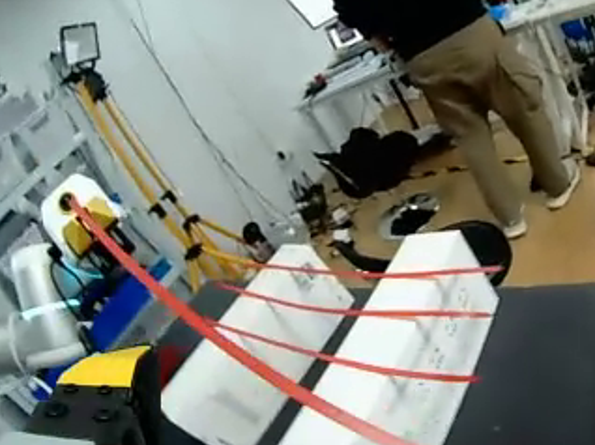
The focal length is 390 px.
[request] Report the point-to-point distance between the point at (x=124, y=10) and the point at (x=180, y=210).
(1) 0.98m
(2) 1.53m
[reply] (2)
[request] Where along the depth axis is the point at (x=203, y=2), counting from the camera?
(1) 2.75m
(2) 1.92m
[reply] (1)
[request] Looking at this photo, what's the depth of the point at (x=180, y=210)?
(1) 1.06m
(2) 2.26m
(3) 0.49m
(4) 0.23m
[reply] (2)
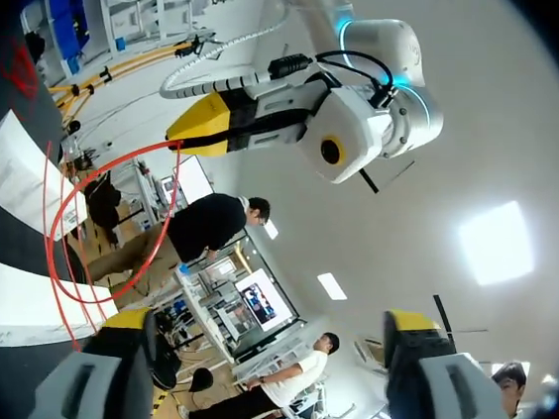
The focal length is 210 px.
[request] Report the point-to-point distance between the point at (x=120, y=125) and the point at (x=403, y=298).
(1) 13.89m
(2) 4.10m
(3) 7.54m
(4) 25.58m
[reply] (2)
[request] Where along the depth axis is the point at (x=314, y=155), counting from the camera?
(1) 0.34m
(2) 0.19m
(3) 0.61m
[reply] (2)
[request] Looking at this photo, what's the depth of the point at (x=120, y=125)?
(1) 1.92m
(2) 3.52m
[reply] (1)
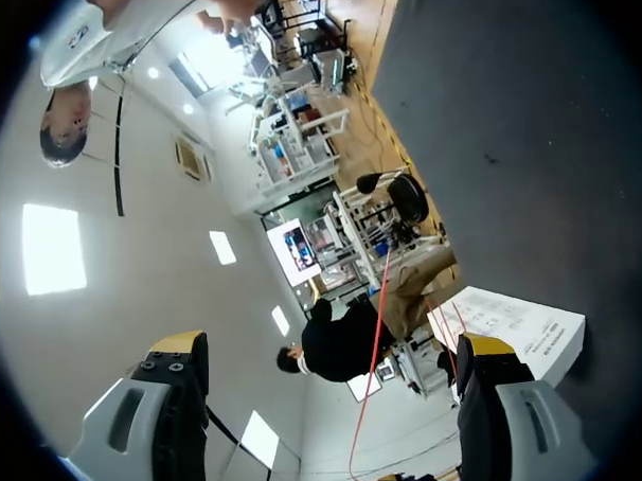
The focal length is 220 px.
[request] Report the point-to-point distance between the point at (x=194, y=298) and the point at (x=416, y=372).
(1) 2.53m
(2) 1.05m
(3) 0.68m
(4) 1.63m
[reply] (1)
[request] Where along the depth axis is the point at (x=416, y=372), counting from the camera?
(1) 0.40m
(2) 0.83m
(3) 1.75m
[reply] (3)
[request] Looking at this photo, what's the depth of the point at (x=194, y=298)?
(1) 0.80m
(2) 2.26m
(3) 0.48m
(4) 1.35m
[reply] (2)
